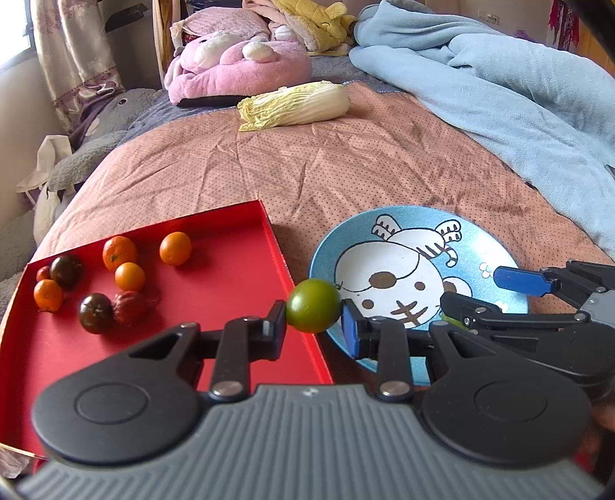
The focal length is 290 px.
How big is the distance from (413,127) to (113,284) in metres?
0.524

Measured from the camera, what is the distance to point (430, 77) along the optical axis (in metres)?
0.488

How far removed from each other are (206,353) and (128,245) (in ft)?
0.751

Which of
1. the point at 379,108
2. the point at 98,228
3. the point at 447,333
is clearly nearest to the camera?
the point at 447,333

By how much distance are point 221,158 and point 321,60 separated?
82.8cm

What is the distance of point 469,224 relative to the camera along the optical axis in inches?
10.90

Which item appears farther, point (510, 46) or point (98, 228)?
point (510, 46)

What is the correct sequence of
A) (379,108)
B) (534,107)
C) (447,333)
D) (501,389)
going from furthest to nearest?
(379,108), (534,107), (447,333), (501,389)

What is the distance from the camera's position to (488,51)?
419 mm

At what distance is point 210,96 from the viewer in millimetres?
566

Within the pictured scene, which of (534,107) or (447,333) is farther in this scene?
(534,107)

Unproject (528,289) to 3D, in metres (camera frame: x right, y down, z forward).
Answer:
(0.171, 0.042, 0.175)

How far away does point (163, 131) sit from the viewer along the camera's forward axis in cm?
50.5

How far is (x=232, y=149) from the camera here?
449 mm

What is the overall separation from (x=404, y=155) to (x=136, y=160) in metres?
0.456

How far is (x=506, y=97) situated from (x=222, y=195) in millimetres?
508

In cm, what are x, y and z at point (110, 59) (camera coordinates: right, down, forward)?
(-103.9, -91.3, 97.2)

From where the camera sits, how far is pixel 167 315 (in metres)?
0.231

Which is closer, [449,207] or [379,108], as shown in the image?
[449,207]

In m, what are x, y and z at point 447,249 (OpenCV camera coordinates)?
(0.147, 0.014, 0.286)

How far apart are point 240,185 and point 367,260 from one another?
200 millimetres

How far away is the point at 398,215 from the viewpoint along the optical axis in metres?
0.305

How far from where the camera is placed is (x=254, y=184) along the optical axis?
37.6 cm
